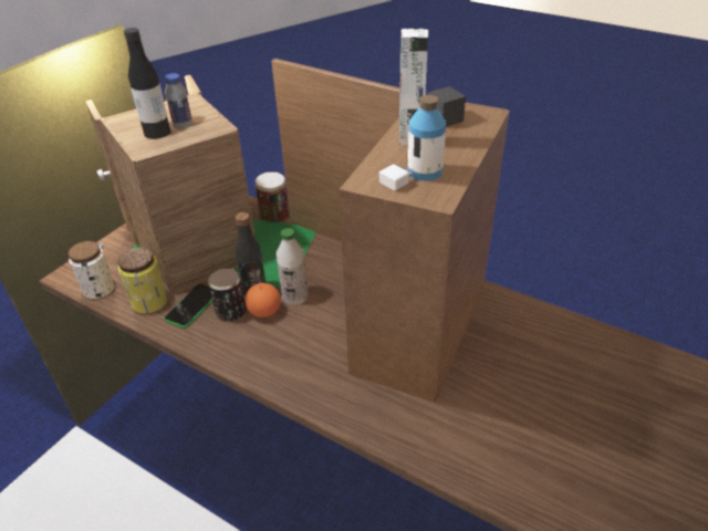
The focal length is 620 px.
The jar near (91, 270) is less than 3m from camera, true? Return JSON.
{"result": true}
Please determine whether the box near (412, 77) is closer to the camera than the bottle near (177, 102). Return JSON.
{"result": true}
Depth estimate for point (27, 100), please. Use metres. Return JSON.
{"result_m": 1.63}
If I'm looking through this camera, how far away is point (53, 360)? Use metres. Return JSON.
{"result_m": 1.98}
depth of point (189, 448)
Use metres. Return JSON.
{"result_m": 2.09}
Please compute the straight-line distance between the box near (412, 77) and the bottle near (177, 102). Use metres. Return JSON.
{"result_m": 0.59}
